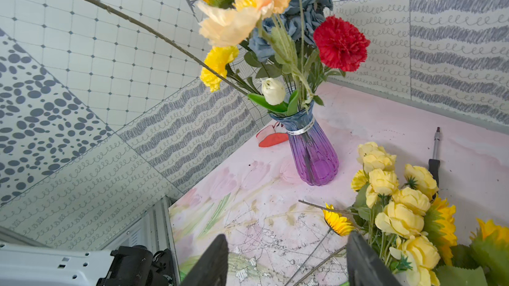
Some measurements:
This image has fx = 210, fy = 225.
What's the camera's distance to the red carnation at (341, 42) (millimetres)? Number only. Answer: 254
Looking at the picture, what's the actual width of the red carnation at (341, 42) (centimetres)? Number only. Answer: 6.9
